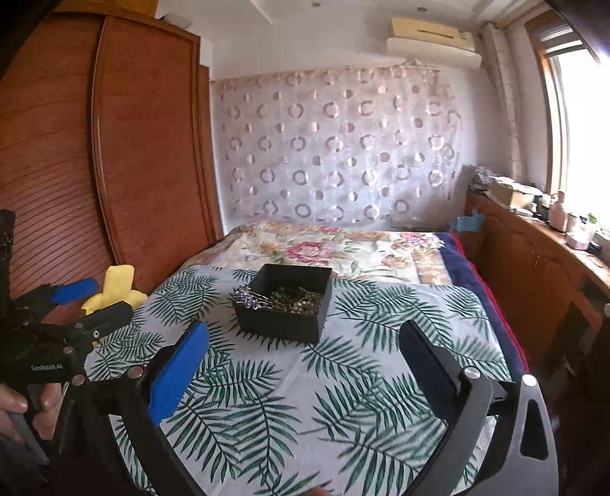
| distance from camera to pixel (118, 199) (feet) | 2.4 |
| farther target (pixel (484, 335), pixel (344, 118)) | pixel (344, 118) |
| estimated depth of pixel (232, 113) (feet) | 6.3 |
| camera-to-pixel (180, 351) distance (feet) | 0.3 |
